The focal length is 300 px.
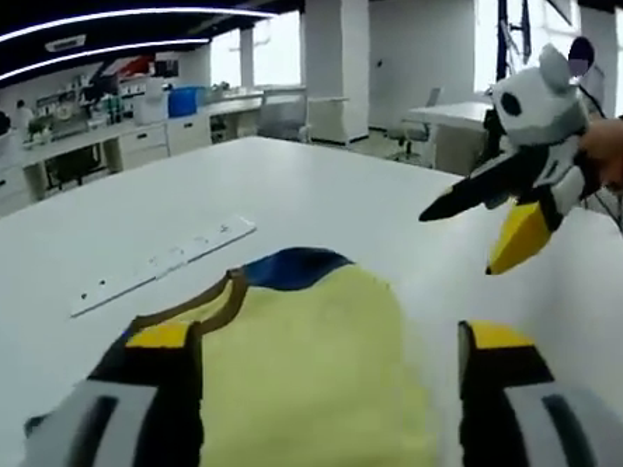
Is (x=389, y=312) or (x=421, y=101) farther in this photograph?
(x=421, y=101)

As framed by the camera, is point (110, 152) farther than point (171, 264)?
Yes

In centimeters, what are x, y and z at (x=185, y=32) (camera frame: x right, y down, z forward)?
(-304.1, -456.7, 529.4)

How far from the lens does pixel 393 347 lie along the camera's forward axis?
236mm

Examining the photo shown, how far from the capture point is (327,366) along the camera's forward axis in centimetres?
22.3

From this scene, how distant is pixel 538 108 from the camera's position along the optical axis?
166mm

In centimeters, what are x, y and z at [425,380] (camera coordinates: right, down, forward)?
(8.8, 11.9, 20.2)

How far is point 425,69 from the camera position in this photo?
3.970 metres

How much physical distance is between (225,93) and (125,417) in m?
5.553

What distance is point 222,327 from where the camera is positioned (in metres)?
0.263

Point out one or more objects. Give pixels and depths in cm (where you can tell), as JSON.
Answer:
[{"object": "white table", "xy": [32, 278]}, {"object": "thin white strip", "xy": [163, 265], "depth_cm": 35.8}]

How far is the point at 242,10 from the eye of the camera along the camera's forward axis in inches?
170.69

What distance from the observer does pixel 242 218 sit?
474 mm

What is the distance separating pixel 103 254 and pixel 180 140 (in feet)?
6.499

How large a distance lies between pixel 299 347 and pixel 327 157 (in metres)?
0.622

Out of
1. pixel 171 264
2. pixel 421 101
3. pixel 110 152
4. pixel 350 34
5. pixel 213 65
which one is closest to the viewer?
pixel 171 264

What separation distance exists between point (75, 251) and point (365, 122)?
180.32 inches

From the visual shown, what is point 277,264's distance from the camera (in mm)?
341
